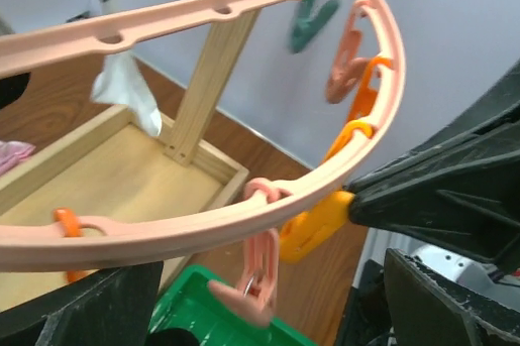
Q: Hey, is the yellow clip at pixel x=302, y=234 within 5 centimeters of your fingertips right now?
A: Yes.
